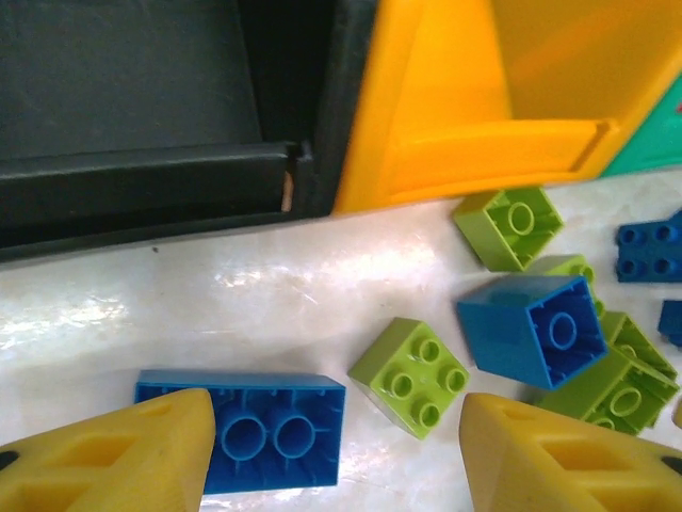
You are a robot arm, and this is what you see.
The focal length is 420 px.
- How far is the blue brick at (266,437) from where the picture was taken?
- 5.3 in.
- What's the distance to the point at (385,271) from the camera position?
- 6.7 in.
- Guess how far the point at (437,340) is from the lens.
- 6.2 in.
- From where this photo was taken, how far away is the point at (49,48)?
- 5.1 in.
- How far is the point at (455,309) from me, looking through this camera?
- 7.2 in.
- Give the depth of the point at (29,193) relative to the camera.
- 3.6 in.
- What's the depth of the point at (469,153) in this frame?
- 5.4 in.
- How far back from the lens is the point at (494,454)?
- 3.0 in.
